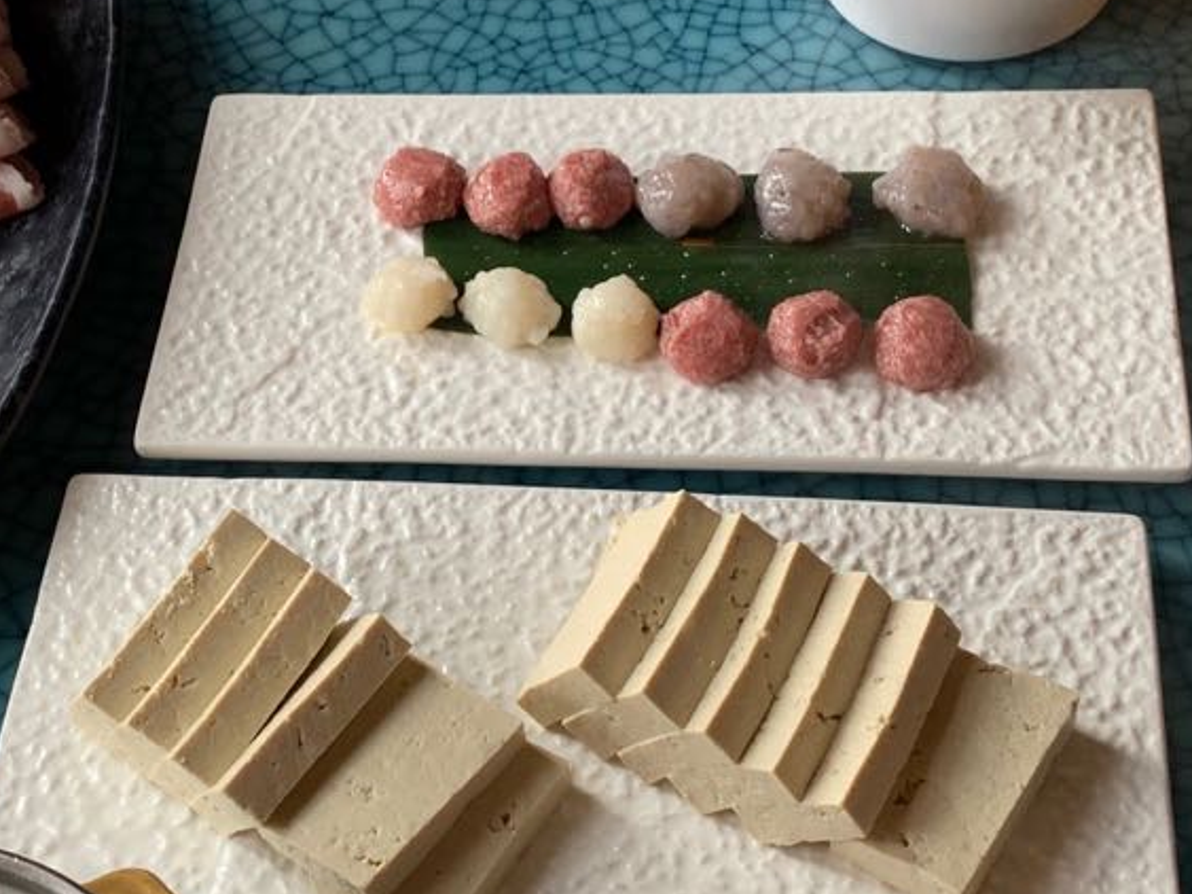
distance from camera to the textured white platter at pixel (619, 823): 709 mm
